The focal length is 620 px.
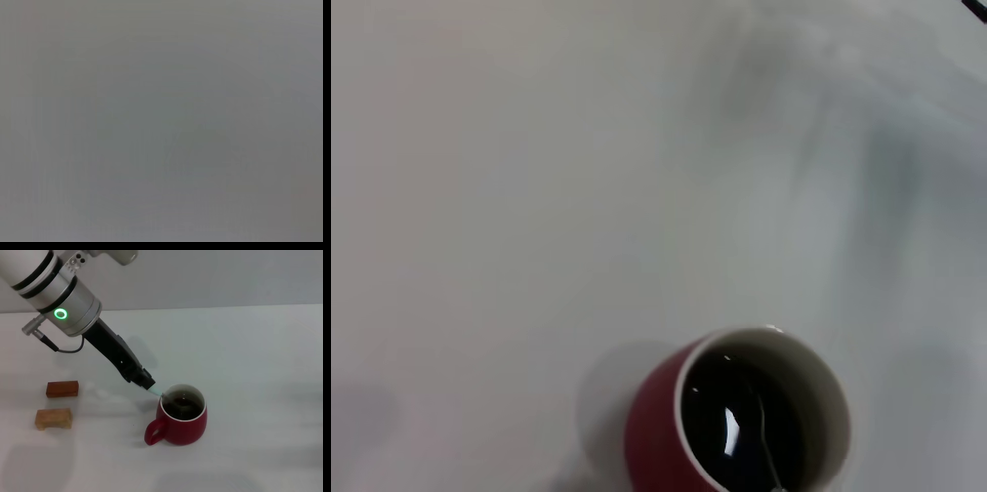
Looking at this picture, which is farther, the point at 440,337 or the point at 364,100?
the point at 364,100

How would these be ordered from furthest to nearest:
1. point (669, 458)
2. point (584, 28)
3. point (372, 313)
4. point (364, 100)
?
1. point (584, 28)
2. point (364, 100)
3. point (372, 313)
4. point (669, 458)

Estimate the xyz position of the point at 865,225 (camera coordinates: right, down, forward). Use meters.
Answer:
(0.147, -0.016, 0.433)

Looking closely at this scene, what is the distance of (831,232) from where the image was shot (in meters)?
0.423

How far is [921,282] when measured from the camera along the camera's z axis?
16.62 inches

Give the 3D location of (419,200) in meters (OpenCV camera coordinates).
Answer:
(-0.133, -0.028, 0.357)

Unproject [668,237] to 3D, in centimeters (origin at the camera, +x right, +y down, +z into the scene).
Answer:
(1.0, -0.7, 38.9)

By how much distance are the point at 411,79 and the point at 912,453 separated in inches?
14.78

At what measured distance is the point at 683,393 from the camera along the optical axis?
32.9 cm

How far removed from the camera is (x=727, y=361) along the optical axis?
32.3 centimetres

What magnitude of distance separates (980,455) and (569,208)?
0.939 ft

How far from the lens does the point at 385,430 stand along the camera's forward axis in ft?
0.982

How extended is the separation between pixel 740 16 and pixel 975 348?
0.300 metres

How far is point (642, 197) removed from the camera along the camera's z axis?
1.305 ft

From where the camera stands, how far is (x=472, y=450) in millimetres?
305

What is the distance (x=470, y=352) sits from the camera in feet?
1.068

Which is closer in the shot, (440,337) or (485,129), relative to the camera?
(440,337)

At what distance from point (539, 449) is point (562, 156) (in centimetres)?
17.9

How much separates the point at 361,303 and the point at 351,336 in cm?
1.8

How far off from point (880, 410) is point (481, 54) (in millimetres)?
337

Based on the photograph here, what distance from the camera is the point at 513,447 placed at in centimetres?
31.0

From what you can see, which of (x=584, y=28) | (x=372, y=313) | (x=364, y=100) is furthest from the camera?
(x=584, y=28)
